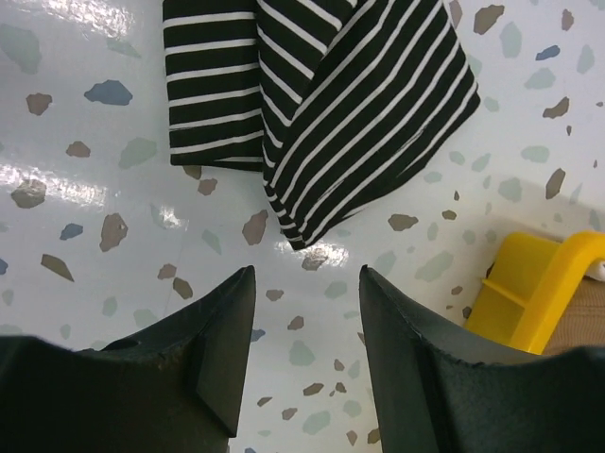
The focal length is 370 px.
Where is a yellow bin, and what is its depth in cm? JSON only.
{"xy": [527, 290], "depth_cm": 21.0}
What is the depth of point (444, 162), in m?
0.219
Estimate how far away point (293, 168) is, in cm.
17.8
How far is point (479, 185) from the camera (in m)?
0.229
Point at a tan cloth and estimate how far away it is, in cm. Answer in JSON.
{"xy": [580, 326], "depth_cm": 20.1}
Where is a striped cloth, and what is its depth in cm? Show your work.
Location: (331, 96)
Endpoints: (170, 124), (459, 124)
Span in pixels = 459 - 170 = 289 px
Real span: about 14.7 cm
Depth = focal length * real span / span in pixels = 370 * 14.7 / 289 = 18.8 cm
